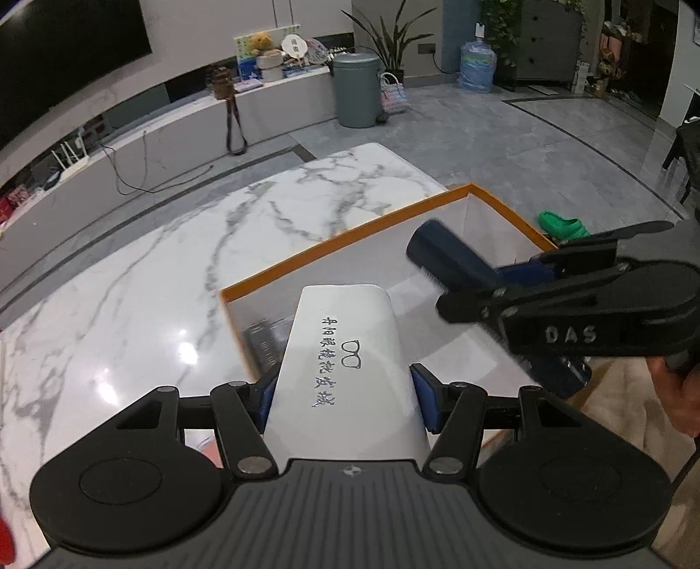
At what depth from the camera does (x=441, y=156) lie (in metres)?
1.385

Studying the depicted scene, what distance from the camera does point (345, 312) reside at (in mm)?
159

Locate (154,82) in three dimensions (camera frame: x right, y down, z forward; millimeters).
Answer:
(-1047, -1111, 1233)

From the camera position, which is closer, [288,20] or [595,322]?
[595,322]

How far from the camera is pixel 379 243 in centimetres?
33.1

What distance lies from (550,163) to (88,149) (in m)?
2.449

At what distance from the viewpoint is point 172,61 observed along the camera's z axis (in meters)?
1.204

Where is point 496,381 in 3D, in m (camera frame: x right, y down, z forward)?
(0.151, 0.093, 0.310)

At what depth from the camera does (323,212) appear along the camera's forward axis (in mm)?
510

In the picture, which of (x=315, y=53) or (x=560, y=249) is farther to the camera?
(x=315, y=53)

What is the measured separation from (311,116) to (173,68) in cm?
85.5

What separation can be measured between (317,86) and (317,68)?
0.135 metres

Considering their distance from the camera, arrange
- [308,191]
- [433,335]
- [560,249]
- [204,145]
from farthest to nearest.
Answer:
[204,145] > [308,191] > [433,335] > [560,249]

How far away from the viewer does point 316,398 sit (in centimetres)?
10.7

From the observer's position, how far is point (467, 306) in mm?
161

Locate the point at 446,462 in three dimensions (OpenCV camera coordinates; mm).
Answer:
(20, 36, 61)

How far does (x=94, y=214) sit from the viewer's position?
1294mm

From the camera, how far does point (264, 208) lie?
0.529 m

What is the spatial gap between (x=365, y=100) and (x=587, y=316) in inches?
68.76

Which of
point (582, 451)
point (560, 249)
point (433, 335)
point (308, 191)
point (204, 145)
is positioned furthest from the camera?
point (204, 145)

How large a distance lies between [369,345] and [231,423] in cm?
7.2

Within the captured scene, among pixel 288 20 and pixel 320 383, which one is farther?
pixel 288 20

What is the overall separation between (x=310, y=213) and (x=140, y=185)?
1405 mm
